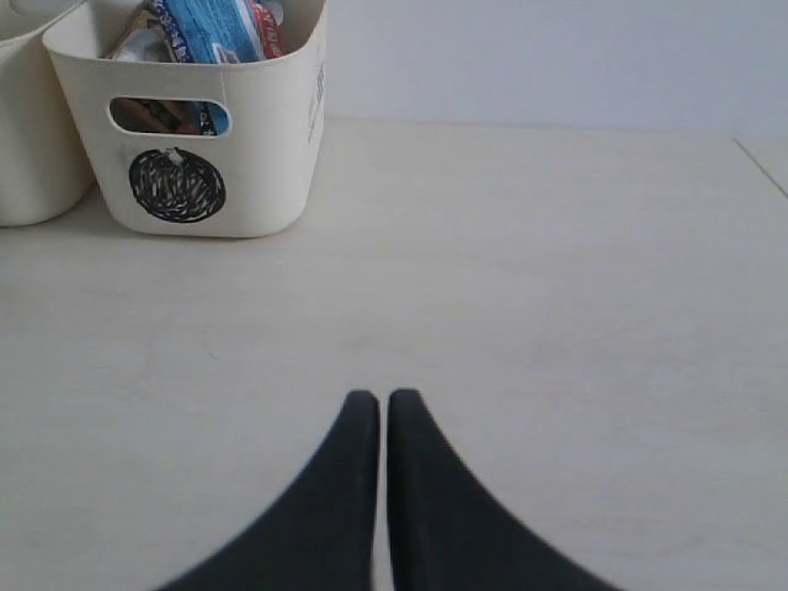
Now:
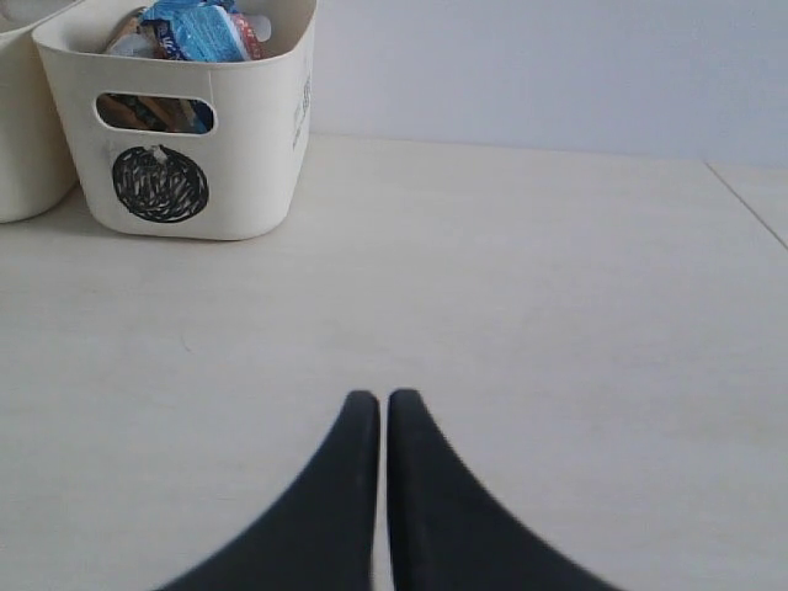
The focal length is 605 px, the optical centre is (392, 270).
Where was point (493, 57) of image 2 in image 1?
[511, 36]
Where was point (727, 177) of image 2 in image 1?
[756, 155]
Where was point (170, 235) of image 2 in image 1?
[189, 234]
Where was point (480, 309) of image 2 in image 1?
[501, 306]
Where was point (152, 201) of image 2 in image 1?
[169, 202]
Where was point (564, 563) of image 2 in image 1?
on the gripper
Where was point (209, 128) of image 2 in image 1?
[224, 130]
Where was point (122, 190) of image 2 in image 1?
[140, 191]
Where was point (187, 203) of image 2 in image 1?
[205, 203]
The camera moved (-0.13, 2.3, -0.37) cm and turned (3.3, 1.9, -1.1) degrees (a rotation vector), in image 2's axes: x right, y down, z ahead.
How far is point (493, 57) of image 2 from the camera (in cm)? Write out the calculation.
In image 1: (511, 36)
Lens distortion: small
Corrected for the turn = (511, 36) rotated by (-3.3, -1.9, 1.1) degrees = (492, 79)
Shift in y = 79 − 57 = 22 px
Pixels from centre = 79 − 270 = -191 px
Depth = (focal length × move down − pixels from centre × move ahead) / shift = (605 × 2.3 − (-191) × (-0.37)) / 22 = (1391.5 − 70.67) / 22 = 1320.83 / 22 = 60.0 cm
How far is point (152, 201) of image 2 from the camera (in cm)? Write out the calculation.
In image 1: (169, 202)
Lens distortion: small
Corrected for the turn = (169, 202) rotated by (-3.3, -1.9, 1.1) degrees = (148, 232)
Shift in y = 232 − 201 = 31 px
Pixels from centre = 232 − 270 = -38 px
Depth = (focal length × move down − pixels from centre × move ahead) / shift = (605 × 2.3 − (-38) × (-0.37)) / 31 = (1391.5 − 14.06) / 31 = 1377.44 / 31 = 44.4 cm
